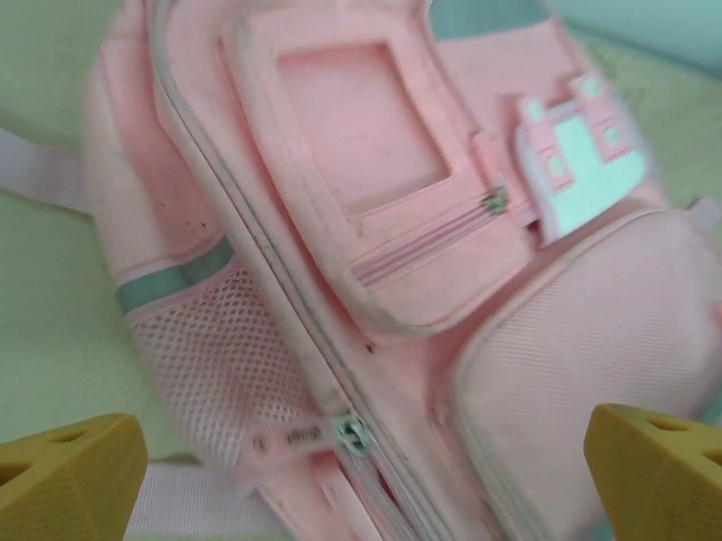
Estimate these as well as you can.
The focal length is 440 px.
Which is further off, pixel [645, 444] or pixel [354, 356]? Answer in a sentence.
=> Pixel [354, 356], it's more distant.
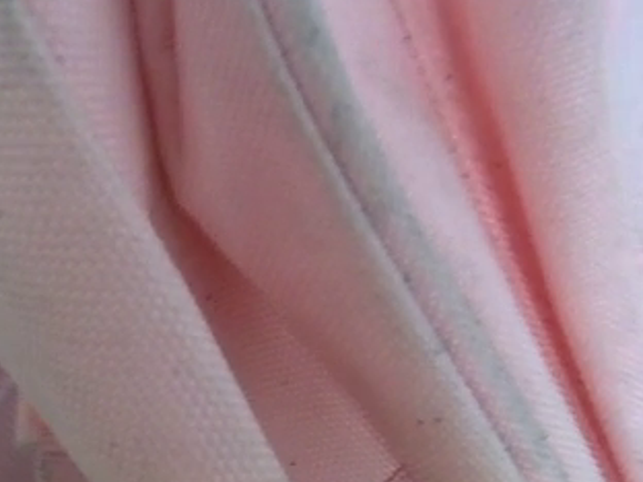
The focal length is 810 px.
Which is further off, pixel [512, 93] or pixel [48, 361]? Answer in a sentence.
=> Pixel [512, 93], it's more distant.
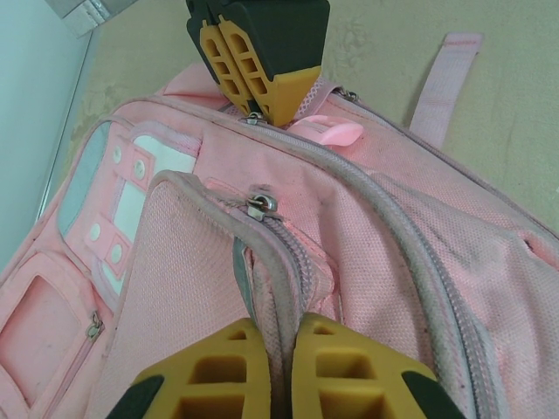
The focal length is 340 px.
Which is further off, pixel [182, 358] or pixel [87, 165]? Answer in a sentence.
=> Pixel [87, 165], it's more distant.
